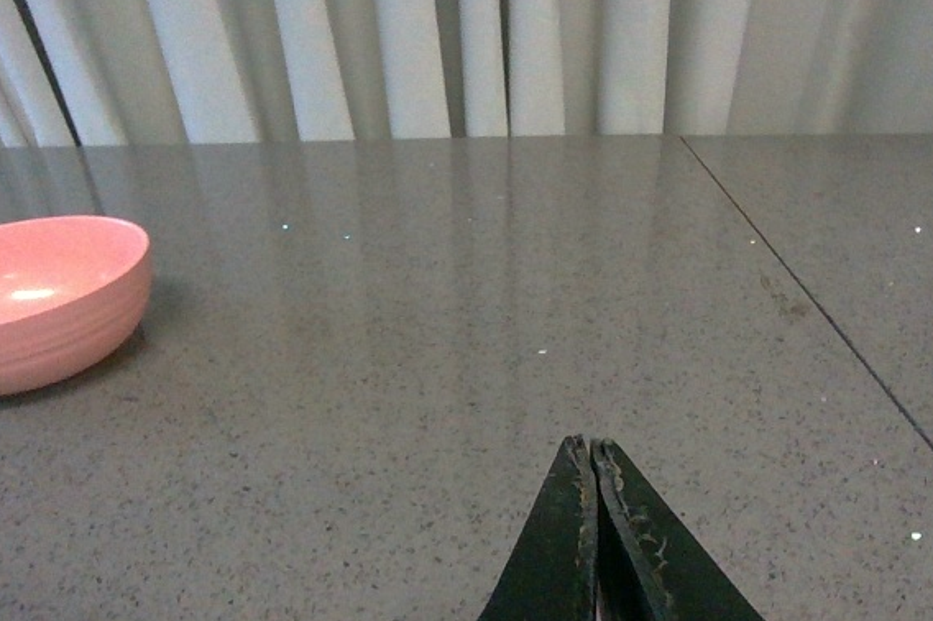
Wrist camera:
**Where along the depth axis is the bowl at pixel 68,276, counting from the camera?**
38.8 cm

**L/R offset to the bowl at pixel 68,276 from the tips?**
27.4 cm left

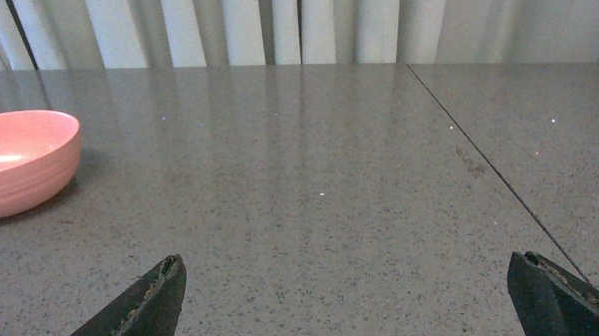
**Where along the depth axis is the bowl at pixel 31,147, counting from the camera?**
38.2 cm

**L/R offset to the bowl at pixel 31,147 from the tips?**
27.1 cm left

